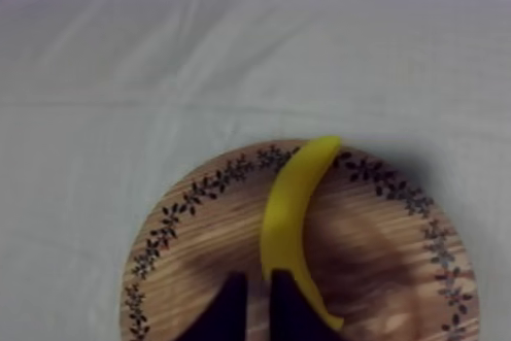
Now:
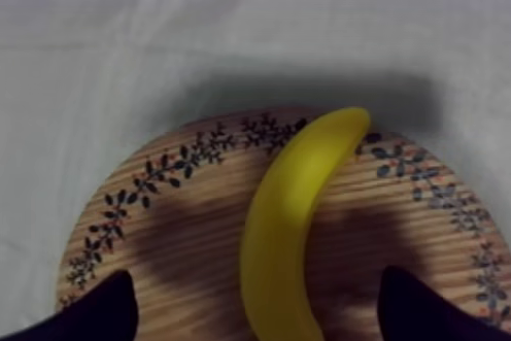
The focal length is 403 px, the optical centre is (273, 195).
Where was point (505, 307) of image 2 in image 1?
[455, 267]
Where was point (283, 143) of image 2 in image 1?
[285, 163]
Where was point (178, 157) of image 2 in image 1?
[215, 178]
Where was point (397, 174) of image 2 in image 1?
[364, 178]
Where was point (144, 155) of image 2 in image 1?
[190, 178]
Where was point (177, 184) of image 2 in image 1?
[214, 197]
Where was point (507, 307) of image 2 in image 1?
[457, 267]
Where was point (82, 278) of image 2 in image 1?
[144, 270]
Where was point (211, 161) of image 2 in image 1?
[238, 179]
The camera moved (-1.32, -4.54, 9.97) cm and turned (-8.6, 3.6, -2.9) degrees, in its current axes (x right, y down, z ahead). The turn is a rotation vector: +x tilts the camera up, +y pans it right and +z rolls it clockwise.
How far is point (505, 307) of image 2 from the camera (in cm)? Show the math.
Match in image 1: (455, 267)
Lens distortion: too large to triangulate
Depth by eye ≈ 19.3 cm
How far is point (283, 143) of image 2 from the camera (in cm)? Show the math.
Match in image 1: (285, 163)
Lens distortion: small
With the camera's turn undone = (285, 163) rotated by (8.6, -3.6, 2.9) degrees = (263, 101)
Shift in y = 101 − 143 = -42 px
Pixels from centre = 101 − 195 = -94 px
Depth = (focal length × move down − pixels from centre × move ahead) ÷ shift = (403 × (-4.54) − (-94) × 9.97) ÷ (-42) = (-1829.62 − (-937.18)) ÷ (-42) = -892.44 ÷ (-42) = 21.2 cm
